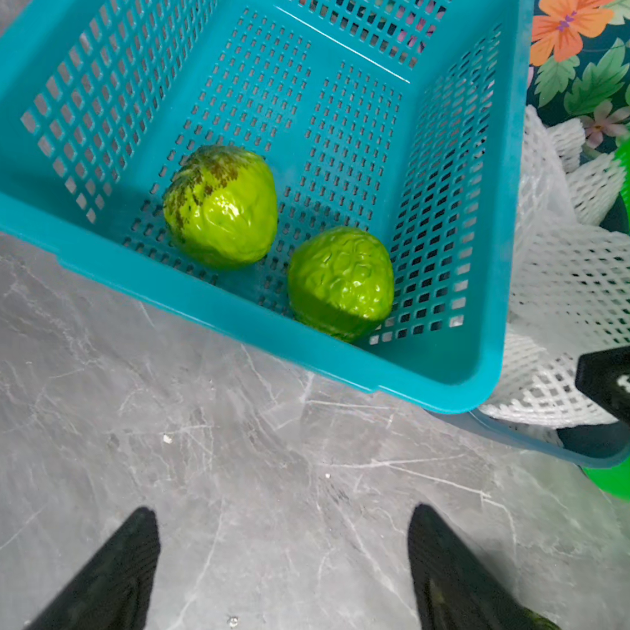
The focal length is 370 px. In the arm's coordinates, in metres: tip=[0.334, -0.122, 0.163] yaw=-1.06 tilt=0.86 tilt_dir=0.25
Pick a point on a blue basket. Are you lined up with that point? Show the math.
Blue basket: at (358, 78)
Where the gripper would land if lowered straight down: (220, 487)
Error right in the image ≈ 0.108 m
Error up in the image ≈ 0.335 m
Image right, in the arm's axes = (cos(yaw), sin(yaw)) = (cos(-1.06), sin(-1.06)) = (0.489, -0.872)
Image up, in the arm's axes = (-sin(yaw), cos(yaw)) = (0.872, 0.489)
Move = error right × image right + error up × image up = 0.108 × (0.489, -0.872) + 0.335 × (0.872, 0.489) = (0.345, 0.070) m
Goal = tip + move = (0.334, -0.122) + (0.345, 0.070) = (0.679, -0.052) m
Length of the move = √(0.345² + 0.070²) = 0.352 m
Lined up (within 0.02 m)? 0.352 ≥ 0.02, so no
